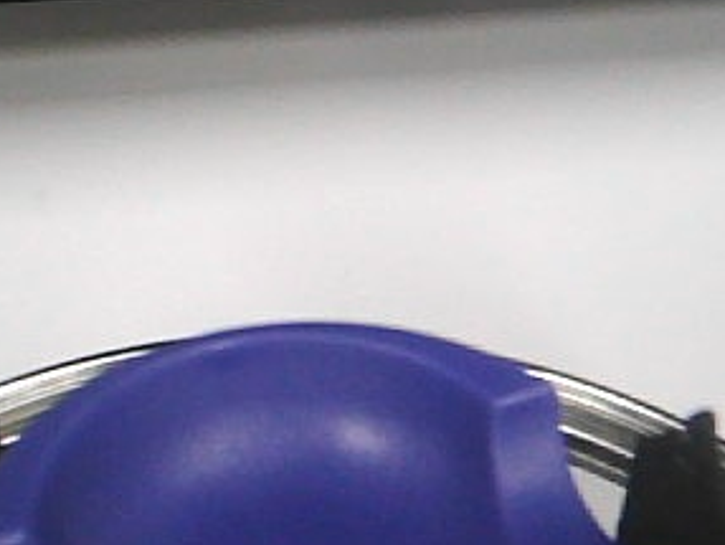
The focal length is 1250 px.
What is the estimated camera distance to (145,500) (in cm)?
10.5

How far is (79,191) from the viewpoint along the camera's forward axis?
0.40 metres

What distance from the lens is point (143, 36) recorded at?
0.39 meters

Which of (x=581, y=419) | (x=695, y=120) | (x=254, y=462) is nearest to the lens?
(x=254, y=462)

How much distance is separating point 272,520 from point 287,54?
306 millimetres

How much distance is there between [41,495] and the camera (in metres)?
0.10

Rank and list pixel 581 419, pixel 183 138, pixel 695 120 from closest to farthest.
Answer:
pixel 581 419 → pixel 183 138 → pixel 695 120

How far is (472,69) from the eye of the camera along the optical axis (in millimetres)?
418

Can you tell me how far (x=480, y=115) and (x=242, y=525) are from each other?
330 mm

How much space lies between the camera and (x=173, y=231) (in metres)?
0.41

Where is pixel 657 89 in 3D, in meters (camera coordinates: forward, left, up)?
(0.438, -0.104, 0.064)

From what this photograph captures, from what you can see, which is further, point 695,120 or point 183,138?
point 695,120

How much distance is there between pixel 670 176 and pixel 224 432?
366 mm

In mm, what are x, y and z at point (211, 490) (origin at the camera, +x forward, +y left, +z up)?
(108, 13, -18)

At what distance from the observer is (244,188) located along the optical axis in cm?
41.3

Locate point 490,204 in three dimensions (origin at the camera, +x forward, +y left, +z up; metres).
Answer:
(0.438, -0.045, 0.024)

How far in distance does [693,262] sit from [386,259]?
0.12 m

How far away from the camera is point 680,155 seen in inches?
17.71

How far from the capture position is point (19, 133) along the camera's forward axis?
1.267 feet

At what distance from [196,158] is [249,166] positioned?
0.71 inches

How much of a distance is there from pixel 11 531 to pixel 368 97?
329 millimetres

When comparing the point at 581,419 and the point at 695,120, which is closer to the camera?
the point at 581,419
